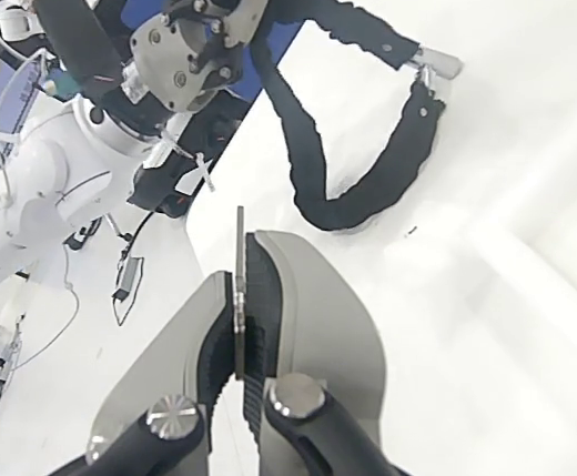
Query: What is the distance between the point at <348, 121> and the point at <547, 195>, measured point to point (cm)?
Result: Estimated: 26.7 cm.
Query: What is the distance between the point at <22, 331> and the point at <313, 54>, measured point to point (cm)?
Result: Estimated: 473.6 cm.
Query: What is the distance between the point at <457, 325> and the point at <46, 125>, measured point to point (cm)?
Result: Estimated: 37.7 cm.
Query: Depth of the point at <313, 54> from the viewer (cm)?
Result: Around 73.0 cm.
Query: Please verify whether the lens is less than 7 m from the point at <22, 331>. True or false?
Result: true
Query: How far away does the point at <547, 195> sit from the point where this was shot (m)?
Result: It's roughly 0.333 m from the lens.
